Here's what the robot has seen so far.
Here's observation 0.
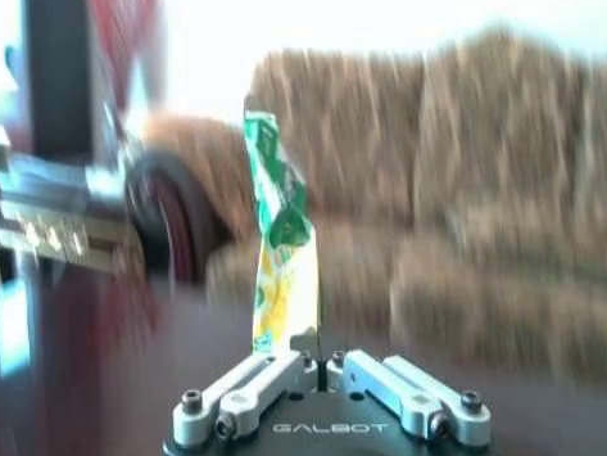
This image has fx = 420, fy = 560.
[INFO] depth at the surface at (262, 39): 7 ft
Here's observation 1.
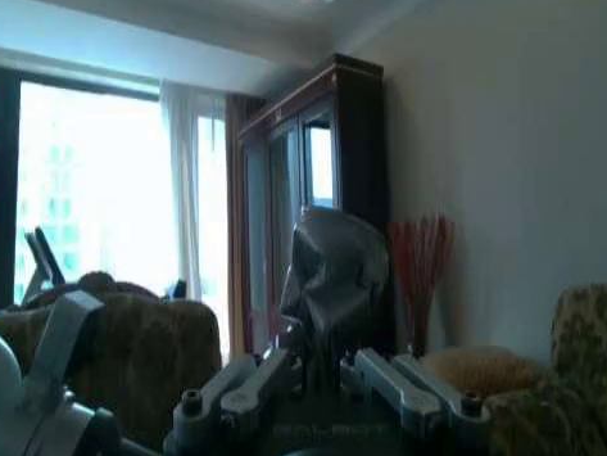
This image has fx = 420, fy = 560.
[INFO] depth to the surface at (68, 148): 12 ft
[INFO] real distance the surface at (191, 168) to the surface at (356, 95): 6 ft
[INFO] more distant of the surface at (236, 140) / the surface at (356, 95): The surface at (236, 140)
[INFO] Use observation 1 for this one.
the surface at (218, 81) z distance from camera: 12 ft
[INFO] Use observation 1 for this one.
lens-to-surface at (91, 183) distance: 12 ft
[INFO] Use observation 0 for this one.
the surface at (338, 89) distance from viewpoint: 5 ft
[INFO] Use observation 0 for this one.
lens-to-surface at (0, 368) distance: 2 ft
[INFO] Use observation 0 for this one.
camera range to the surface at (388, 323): 4 ft
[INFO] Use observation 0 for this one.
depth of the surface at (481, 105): 5 ft
